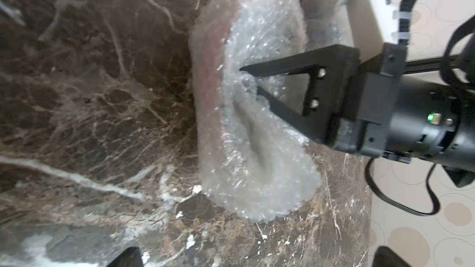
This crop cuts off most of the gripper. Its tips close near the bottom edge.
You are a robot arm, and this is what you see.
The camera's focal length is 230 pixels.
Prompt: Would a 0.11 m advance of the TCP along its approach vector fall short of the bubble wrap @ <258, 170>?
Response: No

